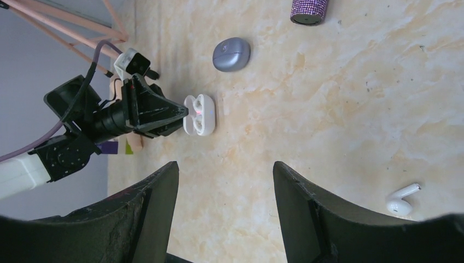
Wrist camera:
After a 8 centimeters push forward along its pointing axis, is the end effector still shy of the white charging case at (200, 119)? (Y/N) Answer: Y
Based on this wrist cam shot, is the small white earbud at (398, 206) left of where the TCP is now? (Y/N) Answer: N
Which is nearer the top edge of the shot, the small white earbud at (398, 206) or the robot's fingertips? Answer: the robot's fingertips
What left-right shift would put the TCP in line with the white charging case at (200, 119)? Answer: 4.6 centimeters to the left
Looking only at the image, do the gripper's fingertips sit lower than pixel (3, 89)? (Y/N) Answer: Y
